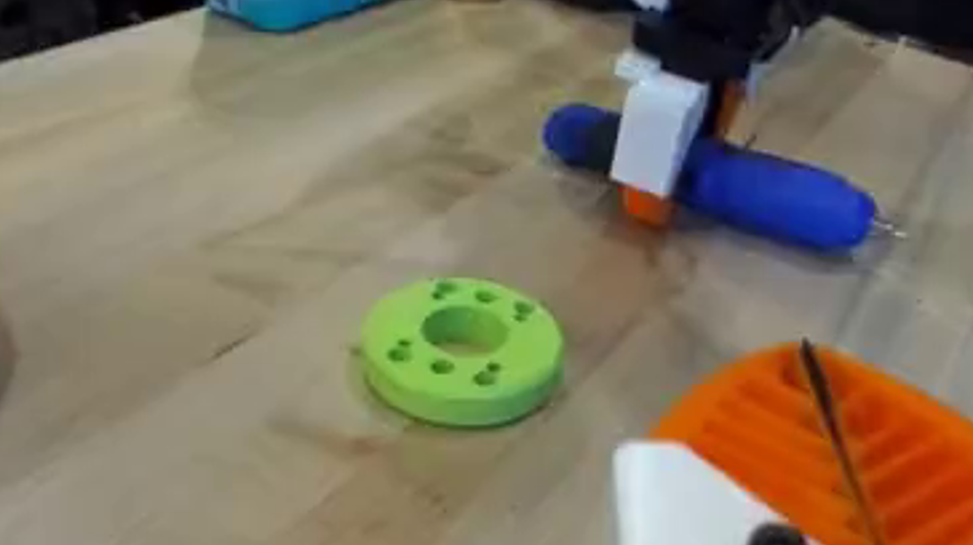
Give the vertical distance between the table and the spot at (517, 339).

2.0cm.

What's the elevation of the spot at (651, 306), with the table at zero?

0.0cm.

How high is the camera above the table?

27.8cm.

